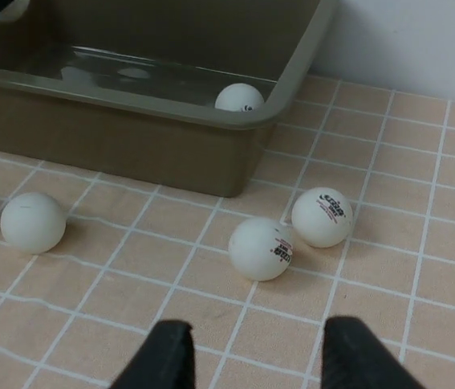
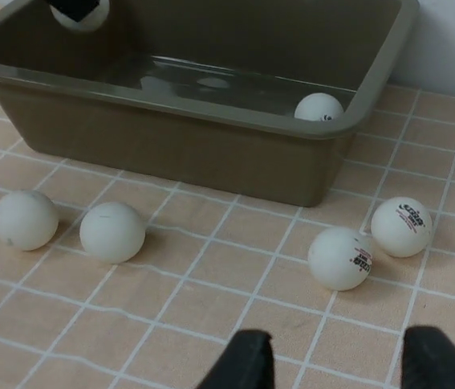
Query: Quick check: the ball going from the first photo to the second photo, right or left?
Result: right
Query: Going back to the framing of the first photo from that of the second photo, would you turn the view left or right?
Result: right
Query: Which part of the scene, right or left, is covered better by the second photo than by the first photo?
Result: left
